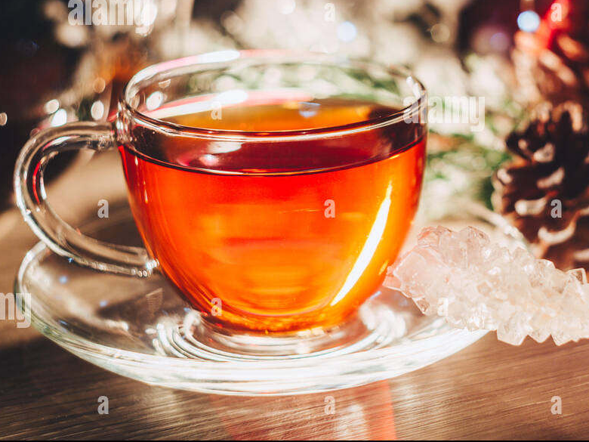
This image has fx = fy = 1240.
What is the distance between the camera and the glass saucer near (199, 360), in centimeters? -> 34.1 cm.
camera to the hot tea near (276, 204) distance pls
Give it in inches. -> 13.9 in.
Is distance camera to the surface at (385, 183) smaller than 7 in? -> No.
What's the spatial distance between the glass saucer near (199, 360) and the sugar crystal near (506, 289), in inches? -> 3.6 in.
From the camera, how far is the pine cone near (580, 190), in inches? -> 16.5 in.
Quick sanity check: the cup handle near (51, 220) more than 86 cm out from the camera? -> No.
